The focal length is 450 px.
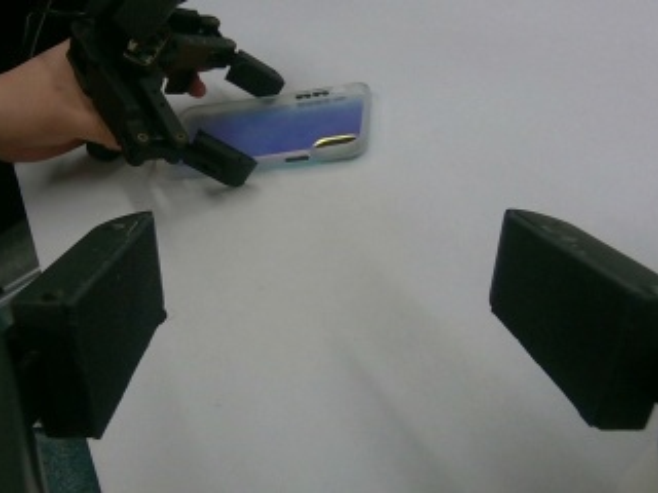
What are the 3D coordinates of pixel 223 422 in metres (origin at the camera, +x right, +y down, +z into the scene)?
(-0.044, 0.073, 0.182)

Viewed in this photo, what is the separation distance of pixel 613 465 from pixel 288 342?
12.3 centimetres

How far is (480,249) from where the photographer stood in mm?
211

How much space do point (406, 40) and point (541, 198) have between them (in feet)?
0.62

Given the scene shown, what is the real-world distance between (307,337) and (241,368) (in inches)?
1.27

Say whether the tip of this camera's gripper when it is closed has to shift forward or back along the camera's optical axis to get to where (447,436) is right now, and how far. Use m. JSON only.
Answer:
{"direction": "forward", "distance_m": 0.050}

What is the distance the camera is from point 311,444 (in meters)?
0.17

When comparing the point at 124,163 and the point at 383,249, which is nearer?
the point at 383,249

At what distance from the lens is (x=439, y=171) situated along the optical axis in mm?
249

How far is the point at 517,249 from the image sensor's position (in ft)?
0.33

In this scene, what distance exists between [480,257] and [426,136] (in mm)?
95

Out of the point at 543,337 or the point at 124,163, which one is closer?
the point at 543,337

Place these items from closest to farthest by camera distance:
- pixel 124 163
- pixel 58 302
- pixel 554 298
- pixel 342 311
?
1. pixel 58 302
2. pixel 554 298
3. pixel 342 311
4. pixel 124 163

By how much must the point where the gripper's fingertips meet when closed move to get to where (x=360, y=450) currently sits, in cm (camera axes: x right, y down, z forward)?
(1.1, 6.7, 5.2)

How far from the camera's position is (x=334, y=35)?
37.8 cm

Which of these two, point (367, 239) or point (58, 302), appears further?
point (367, 239)

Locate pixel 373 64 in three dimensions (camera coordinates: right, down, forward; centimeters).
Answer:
(3.2, -13.6, 33.6)

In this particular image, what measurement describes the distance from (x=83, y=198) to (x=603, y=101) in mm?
333

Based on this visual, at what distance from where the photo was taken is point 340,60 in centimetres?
35.0

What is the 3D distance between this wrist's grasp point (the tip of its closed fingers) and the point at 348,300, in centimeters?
9.7

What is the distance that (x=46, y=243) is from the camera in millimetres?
280

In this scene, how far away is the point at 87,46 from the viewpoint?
0.24 m

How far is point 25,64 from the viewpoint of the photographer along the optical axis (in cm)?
27.2

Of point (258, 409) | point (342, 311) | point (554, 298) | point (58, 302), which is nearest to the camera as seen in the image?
point (58, 302)

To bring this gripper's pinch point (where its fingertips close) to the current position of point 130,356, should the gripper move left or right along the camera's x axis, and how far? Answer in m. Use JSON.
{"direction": "left", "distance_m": 0.038}

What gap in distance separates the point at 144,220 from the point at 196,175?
213mm

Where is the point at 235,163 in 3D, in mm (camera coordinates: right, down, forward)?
(-55, -49, 259)
